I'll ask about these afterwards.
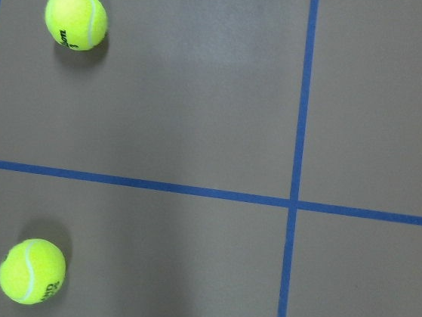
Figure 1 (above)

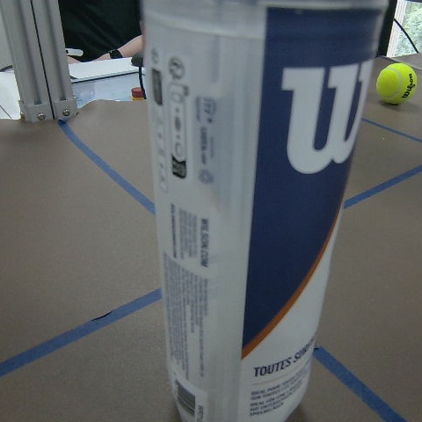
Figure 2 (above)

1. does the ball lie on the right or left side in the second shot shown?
right
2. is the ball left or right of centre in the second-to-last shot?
left
